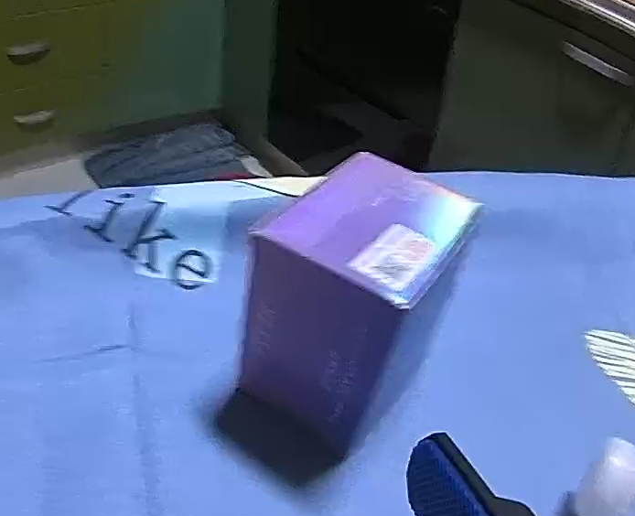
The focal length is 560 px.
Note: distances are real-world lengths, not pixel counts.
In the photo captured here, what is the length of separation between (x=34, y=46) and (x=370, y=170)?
1479mm

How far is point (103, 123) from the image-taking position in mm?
1619

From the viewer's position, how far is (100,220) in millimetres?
252

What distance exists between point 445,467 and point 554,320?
20.7 centimetres

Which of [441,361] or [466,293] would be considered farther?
[466,293]

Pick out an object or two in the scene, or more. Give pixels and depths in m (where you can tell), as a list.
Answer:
- clear plastic bottle [632, 492]
- purple box [345, 298]: 0.165 m

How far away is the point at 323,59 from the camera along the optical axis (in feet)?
4.544

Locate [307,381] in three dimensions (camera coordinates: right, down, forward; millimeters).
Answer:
(-3, 42, 192)

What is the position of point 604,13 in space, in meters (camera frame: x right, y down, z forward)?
(0.513, -0.406, 0.807)

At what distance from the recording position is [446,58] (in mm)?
1084

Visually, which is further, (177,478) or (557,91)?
(557,91)

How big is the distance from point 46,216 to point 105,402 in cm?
10.1

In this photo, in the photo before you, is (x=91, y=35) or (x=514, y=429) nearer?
(x=514, y=429)

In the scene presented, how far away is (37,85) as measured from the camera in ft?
4.626

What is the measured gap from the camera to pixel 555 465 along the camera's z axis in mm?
213

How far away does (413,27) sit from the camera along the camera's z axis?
112.5 centimetres

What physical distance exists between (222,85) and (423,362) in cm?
171.0

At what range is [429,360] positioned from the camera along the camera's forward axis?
0.246 metres
